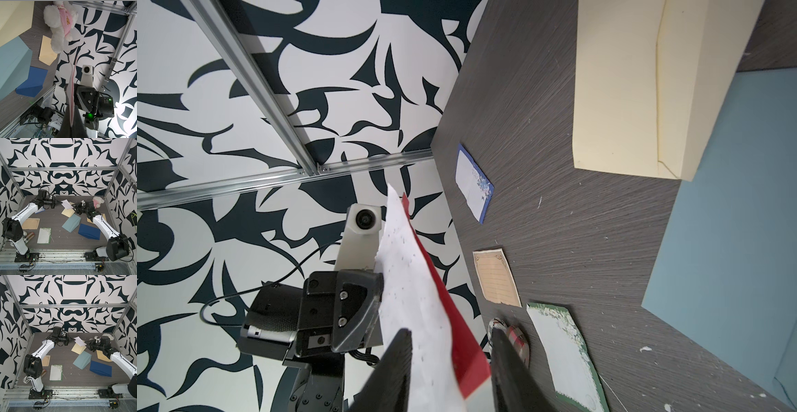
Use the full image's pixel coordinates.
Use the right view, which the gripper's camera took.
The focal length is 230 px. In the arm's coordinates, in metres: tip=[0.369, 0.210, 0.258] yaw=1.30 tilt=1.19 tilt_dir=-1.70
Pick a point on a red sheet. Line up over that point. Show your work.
Red sheet: at (440, 303)
Going straight down, the gripper lands at: (759, 211)
Gap right in the image ≈ -0.019 m
Gap up in the image ≈ -0.003 m
Image right, in the arm's axes = (cos(yaw), sin(yaw)) = (cos(1.30), sin(1.30)) = (0.267, 0.964)
Image up, in the arm's axes = (-sin(yaw), cos(yaw)) = (-0.964, 0.267)
Move = gap right × image right + gap up × image up = -0.019 × (0.267, 0.964) + (-0.003) × (-0.964, 0.267) = (-0.002, -0.019) m
New position = tip + move = (0.369, 0.210) + (-0.002, -0.019) = (0.367, 0.191) m
Length of the move = √((-0.002)² + (-0.019)²) = 0.019 m
Lined up before the move (within 0.02 m)? 0.019 < 0.02, so yes
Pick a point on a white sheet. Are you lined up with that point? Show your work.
White sheet: at (411, 285)
Going straight down, the gripper lands at: (759, 211)
Gap right in the image ≈ -0.044 m
Gap up in the image ≈ -0.015 m
Image right, in the arm's axes = (cos(yaw), sin(yaw)) = (cos(1.30), sin(1.30)) = (0.267, 0.964)
Image up, in the arm's axes = (-sin(yaw), cos(yaw)) = (-0.964, 0.267)
Move = gap right × image right + gap up × image up = -0.044 × (0.267, 0.964) + (-0.015) × (-0.964, 0.267) = (0.003, -0.046) m
New position = tip + move = (0.369, 0.210) + (0.003, -0.046) = (0.372, 0.164) m
Length of the move = √(0.003² + (-0.046)²) = 0.046 m
Lined up (within 0.02 m)? 0.046 ≥ 0.02, so no
